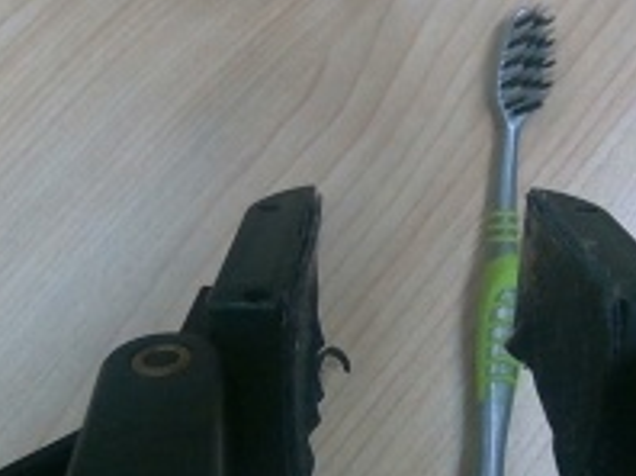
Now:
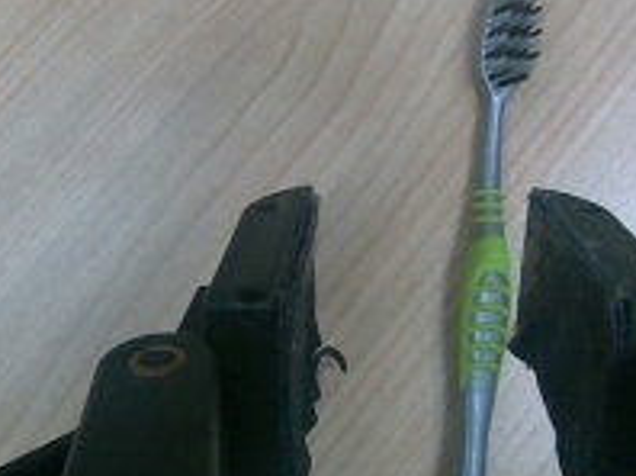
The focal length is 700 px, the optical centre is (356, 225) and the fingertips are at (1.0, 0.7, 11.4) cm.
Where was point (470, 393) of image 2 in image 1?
[488, 406]
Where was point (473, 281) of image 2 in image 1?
[490, 298]
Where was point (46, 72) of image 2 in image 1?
[86, 99]
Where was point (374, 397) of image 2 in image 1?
[393, 409]
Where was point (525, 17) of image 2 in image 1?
[538, 49]
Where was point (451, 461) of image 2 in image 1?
[469, 473]
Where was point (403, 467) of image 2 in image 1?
out of view
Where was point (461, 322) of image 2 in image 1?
[478, 337]
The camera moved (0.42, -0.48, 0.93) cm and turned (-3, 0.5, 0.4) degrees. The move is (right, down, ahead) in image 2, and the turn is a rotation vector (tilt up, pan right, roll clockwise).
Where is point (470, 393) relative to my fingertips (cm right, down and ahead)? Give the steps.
Same point in image 1: (488, 406)
Lens distortion: small
With the camera's turn undone = (488, 406) rotated by (3, -0.5, -0.4) degrees = (481, 366)
Disparity in y = 366 - 393 = -27 px
Pixels from centre = 366 - 225 = 141 px
Depth = (focal length · move down - pixels from centre · move ahead) / disparity = (700 · (-0.48) - 141 · 0.93) / (-27) = (-336 - 131.13) / (-27) = -467.13 / (-27) = 17.3 cm
Right of the camera = (x - centre x) · depth / focal length = (470 - 356) · 17.3 / 700 = 2.8 cm
Down from the camera = (y - centre y) · depth / focal length = (393 - 225) · 17.3 / 700 = 4.2 cm
From the fingertips = (right, down, depth) - fingertips = (2.8, 4.2, 17.3) - (1.0, 0.7, 11.4) = (1.8, 3.5, 5.9) cm
Is that point where the fingertips would close? no
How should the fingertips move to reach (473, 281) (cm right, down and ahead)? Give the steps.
Same point in image 1: (490, 298)
Lens distortion: small
With the camera's turn undone = (490, 298) rotated by (3, -0.5, -0.4) degrees = (484, 260)
Disparity in y = 260 - 281 = -21 px
Pixels from centre = 260 - 225 = 35 px
Depth = (focal length · move down - pixels from centre · move ahead) / disparity = (700 · (-0.48) - 35 · 0.93) / (-21) = (-336 - 32.55) / (-21) = -368.55 / (-21) = 17.6 cm
Right of the camera = (x - centre x) · depth / focal length = (473 - 356) · 17.6 / 700 = 2.9 cm
Down from the camera = (y - centre y) · depth / focal length = (281 - 225) · 17.6 / 700 = 1.4 cm
From the fingertips = (right, down, depth) - fingertips = (2.9, 1.4, 17.6) - (1.0, 0.7, 11.4) = (1.9, 0.7, 6.2) cm
Is that point where the fingertips would close? no
